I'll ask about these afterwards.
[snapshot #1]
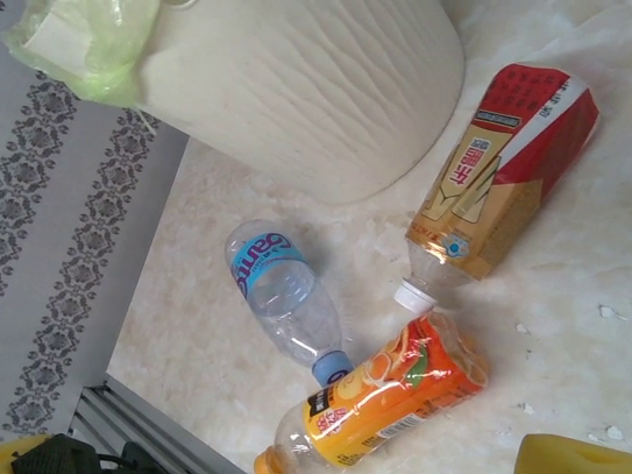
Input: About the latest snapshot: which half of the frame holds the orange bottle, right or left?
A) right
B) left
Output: A
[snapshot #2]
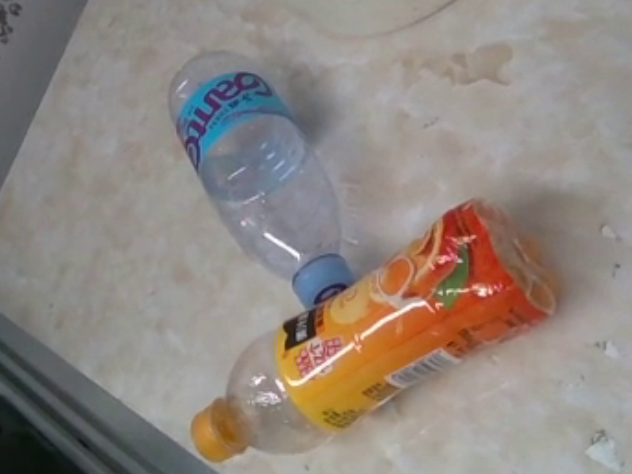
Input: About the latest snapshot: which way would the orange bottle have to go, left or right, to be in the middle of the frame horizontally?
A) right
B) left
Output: B
